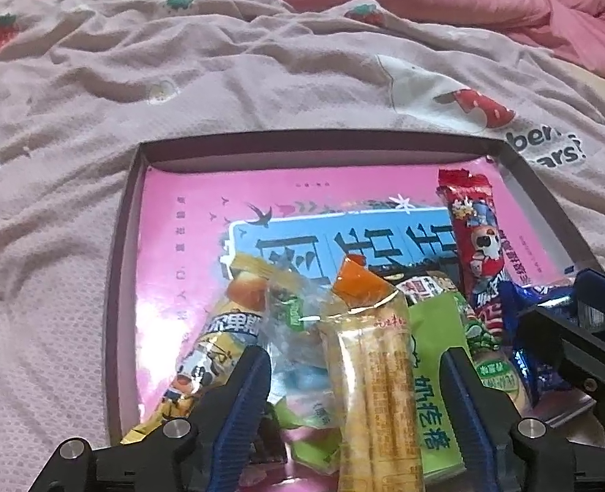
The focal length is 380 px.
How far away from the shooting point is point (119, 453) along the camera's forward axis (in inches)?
2.92

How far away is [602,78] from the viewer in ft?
2.344

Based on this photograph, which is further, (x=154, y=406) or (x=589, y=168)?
(x=589, y=168)

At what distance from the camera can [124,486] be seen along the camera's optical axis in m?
0.066

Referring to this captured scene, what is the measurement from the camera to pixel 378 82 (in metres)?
0.353

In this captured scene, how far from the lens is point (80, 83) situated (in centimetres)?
29.5

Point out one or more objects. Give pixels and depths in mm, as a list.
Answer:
- green packet (427, 377): 150 mm
- yellow snack pack (376, 388): 107 mm
- yellow cartoon-printed stick (220, 339): 157 mm
- tray (120, 229): 192 mm
- bed (59, 81): 285 mm

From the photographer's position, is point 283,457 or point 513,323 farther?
point 513,323

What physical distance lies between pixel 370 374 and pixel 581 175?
337 millimetres

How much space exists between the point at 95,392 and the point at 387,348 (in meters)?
0.142

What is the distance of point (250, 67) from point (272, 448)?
332mm

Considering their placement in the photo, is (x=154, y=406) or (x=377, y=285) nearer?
(x=377, y=285)

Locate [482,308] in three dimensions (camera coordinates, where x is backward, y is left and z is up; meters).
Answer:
(-0.185, -0.096, -0.034)

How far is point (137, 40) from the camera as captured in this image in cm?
36.3

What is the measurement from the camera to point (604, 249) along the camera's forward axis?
249 millimetres

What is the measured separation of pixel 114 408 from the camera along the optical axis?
13.4cm

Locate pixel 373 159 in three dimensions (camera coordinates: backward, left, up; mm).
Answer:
(-282, -53, 67)

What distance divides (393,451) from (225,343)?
87 mm
